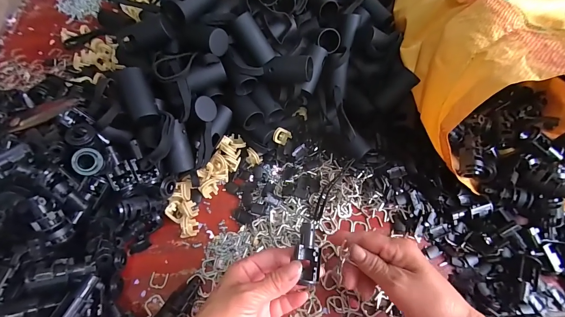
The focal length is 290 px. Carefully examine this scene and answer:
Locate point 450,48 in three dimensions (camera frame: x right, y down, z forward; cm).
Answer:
(19.2, -12.6, 32.7)

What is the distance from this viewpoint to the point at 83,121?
0.32m

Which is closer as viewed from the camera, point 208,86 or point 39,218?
point 39,218

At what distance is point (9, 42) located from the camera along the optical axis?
1.600ft

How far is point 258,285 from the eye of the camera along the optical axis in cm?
23.4

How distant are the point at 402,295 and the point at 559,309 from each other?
0.23m

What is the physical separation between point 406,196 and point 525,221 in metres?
0.16

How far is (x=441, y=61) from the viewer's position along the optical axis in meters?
0.34

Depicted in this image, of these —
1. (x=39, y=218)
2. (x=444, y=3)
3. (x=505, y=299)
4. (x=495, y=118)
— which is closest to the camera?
(x=39, y=218)

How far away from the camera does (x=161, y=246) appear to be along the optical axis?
0.35m

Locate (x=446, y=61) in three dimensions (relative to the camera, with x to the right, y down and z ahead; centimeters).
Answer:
(18.7, -11.1, 32.7)

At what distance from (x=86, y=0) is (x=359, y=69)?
52.3 centimetres

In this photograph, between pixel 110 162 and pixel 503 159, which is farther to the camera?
pixel 503 159

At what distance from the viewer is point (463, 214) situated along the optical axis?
13.75 inches

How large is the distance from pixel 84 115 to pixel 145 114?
0.242ft

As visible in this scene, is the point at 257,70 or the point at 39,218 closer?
the point at 39,218

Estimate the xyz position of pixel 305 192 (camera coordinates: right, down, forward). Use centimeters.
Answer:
(3.0, 4.3, 36.3)

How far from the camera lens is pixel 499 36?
30.0cm

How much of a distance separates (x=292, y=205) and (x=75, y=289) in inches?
9.47

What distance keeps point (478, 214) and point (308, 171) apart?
210 millimetres

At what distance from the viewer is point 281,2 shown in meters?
0.41

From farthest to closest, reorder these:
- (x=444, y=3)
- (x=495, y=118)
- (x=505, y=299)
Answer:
(x=495, y=118) > (x=444, y=3) > (x=505, y=299)

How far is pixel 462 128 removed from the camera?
0.37 meters
